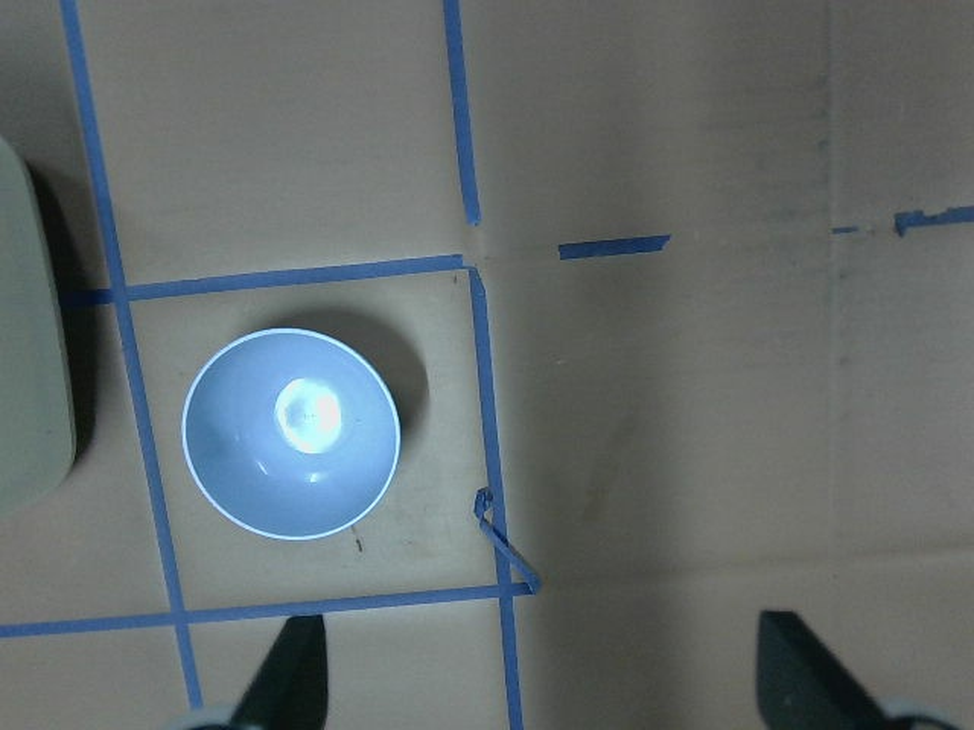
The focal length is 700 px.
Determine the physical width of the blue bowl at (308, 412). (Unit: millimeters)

136 millimeters.

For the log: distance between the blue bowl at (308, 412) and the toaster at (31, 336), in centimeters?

18.1 centimeters.

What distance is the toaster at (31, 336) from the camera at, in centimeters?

45.4 centimeters.

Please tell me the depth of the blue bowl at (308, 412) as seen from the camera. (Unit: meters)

0.490 meters.

